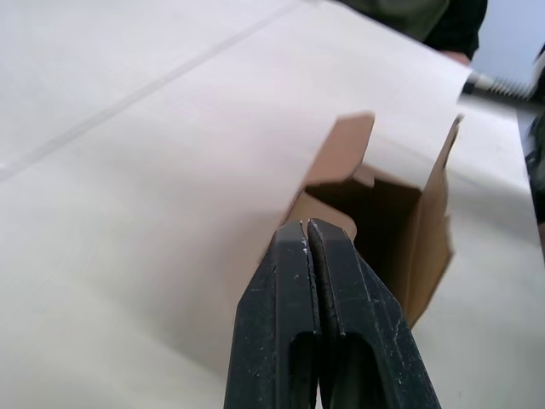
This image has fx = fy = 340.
1. please estimate depth for pixel (x=318, y=276)
A: 1.7 in
B: 2.7 in
B: 2.7 in
2. Guess how far pixel (x=261, y=311) is from the lens.
A: 1.6 in
B: 2.4 in
B: 2.4 in
3. Guess how far pixel (x=160, y=344) is from the lens.
A: 6.6 in
B: 13.8 in
A: 6.6 in
